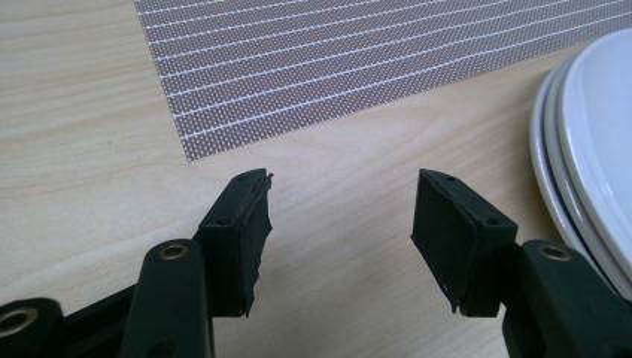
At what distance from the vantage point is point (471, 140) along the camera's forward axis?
156 millimetres

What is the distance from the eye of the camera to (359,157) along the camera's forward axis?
0.472ft

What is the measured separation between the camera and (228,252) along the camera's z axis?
7.0cm

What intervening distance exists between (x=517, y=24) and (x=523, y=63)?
4.3cm

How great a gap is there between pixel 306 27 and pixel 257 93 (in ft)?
0.194

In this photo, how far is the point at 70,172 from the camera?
0.410 ft

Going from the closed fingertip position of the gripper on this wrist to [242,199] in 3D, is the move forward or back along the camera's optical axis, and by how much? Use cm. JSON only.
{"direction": "back", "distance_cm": 3.3}

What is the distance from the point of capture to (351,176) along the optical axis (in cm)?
13.8

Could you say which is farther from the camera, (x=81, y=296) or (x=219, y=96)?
(x=219, y=96)

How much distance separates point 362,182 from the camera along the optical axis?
13.8cm

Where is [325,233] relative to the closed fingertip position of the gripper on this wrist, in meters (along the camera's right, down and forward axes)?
(-0.006, 0.014, 0.011)

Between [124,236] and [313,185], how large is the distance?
0.073 meters

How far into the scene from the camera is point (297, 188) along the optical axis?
132mm

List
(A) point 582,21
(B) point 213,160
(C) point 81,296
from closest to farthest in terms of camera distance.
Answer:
(C) point 81,296, (B) point 213,160, (A) point 582,21

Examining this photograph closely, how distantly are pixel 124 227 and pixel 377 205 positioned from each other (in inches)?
3.80

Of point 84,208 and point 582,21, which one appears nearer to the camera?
point 84,208

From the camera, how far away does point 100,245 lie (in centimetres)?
11.2

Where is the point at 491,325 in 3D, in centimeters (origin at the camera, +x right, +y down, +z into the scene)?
(6.2, 5.2, 11.3)

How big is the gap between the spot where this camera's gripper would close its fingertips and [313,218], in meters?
0.020

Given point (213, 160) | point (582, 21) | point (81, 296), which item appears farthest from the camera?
point (582, 21)

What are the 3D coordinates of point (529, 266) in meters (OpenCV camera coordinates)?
(0.044, 0.018, 0.065)

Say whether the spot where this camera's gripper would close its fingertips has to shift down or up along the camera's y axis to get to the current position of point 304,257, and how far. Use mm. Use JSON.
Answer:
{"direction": "down", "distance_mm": 22}

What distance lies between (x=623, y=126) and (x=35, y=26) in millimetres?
301

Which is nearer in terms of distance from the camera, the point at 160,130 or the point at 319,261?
the point at 319,261

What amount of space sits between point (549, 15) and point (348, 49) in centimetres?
16.3

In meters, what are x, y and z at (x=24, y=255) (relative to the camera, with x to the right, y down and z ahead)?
(-0.098, 0.026, 0.108)

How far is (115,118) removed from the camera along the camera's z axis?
140 mm
